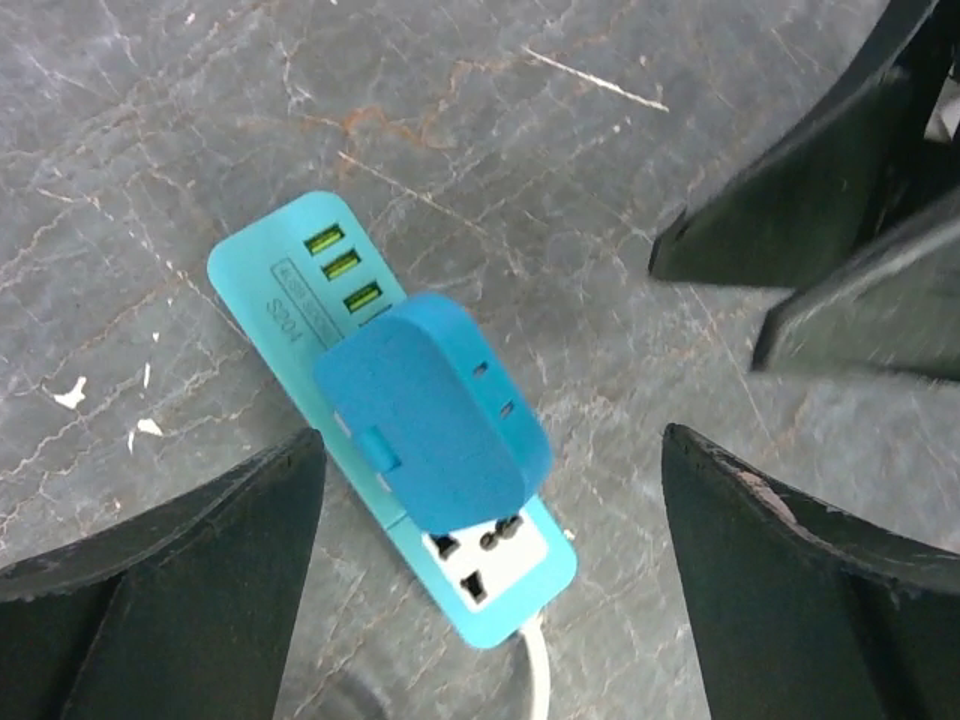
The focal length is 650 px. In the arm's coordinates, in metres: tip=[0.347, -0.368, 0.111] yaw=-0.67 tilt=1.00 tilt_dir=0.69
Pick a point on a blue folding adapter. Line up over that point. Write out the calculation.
Blue folding adapter: at (380, 359)
Where the gripper would land: (468, 440)
Gap right in the image ≈ -0.021 m
Gap up in the image ≈ 0.022 m
Image right, in the arm's axes = (cos(yaw), sin(yaw)) = (cos(-0.67), sin(-0.67)) = (0.784, -0.621)
Image up, in the arm's axes = (-sin(yaw), cos(yaw)) = (0.621, 0.784)
Move = gap right · image right + gap up · image up = -0.021 · (0.784, -0.621) + 0.022 · (0.621, 0.784) = (-0.003, 0.030) m
New position = tip + move = (0.347, -0.368) + (-0.003, 0.030) = (0.344, -0.338) m
Length of the move = √((-0.003)² + 0.030²) = 0.030 m
Lined up before moving (within 0.02 m)? 0.030 ≥ 0.02, so no
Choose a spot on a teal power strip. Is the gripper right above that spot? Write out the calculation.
Teal power strip: at (305, 284)
Where the gripper would land: (468, 440)
Gap right in the image ≈ -0.040 m
Gap up in the image ≈ 0.049 m
Image right, in the arm's axes = (cos(yaw), sin(yaw)) = (cos(-0.67), sin(-0.67)) = (0.784, -0.621)
Image up, in the arm's axes = (-sin(yaw), cos(yaw)) = (0.621, 0.784)
Move = gap right · image right + gap up · image up = -0.040 · (0.784, -0.621) + 0.049 · (0.621, 0.784) = (-0.001, 0.063) m
New position = tip + move = (0.347, -0.368) + (-0.001, 0.063) = (0.346, -0.305) m
Length of the move = √((-0.001)² + 0.063²) = 0.063 m
Lined up (within 0.02 m)? 0.063 ≥ 0.02, so no
